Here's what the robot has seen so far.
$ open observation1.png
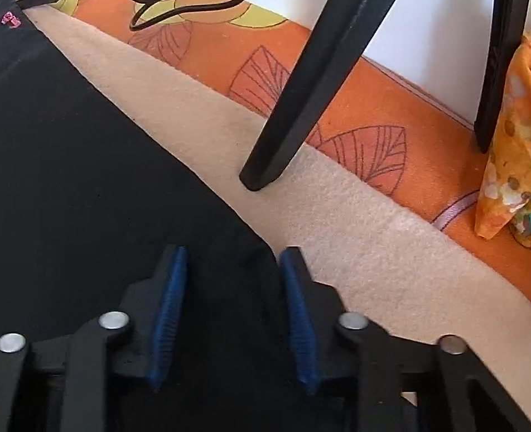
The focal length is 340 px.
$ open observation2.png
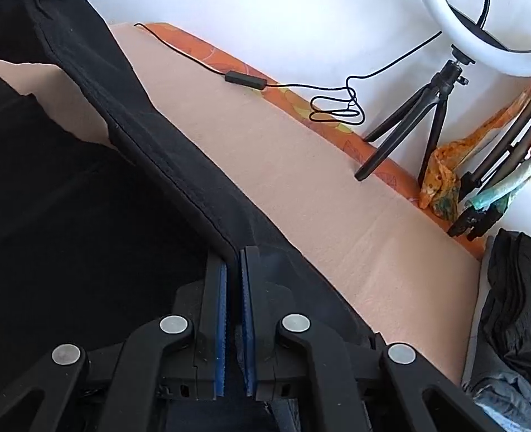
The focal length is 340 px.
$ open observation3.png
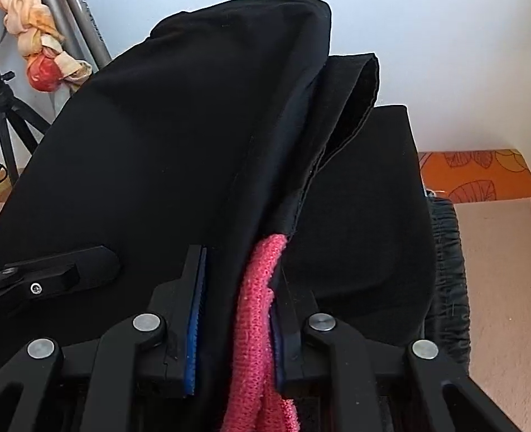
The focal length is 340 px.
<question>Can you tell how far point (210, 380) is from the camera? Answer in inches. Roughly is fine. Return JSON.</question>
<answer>{"result_in": 3}</answer>
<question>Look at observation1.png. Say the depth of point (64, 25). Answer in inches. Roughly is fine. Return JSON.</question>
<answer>{"result_in": 7}</answer>
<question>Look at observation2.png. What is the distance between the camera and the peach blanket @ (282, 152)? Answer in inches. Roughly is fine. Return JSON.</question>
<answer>{"result_in": 17}</answer>
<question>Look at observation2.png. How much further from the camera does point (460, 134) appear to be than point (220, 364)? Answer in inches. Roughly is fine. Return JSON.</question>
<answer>{"result_in": 15}</answer>
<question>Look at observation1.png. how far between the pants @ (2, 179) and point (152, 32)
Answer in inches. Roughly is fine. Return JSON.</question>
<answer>{"result_in": 5}</answer>
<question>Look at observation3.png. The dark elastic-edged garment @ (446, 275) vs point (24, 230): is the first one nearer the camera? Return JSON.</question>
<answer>{"result": false}</answer>
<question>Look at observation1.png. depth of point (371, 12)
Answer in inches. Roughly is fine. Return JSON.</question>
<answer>{"result_in": 3}</answer>
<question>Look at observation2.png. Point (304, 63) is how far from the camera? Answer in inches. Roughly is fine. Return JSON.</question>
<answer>{"result_in": 21}</answer>
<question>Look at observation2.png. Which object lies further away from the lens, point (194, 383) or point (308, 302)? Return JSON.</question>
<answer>{"result": "point (308, 302)"}</answer>
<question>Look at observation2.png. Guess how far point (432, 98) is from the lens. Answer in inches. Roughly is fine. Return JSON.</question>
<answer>{"result_in": 15}</answer>
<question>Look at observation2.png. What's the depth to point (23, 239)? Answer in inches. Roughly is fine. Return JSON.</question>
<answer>{"result_in": 9}</answer>
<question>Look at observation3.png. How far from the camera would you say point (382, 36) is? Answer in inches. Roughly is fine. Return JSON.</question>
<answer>{"result_in": 11}</answer>
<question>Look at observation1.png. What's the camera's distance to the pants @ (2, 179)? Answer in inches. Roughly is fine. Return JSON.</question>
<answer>{"result_in": 5}</answer>
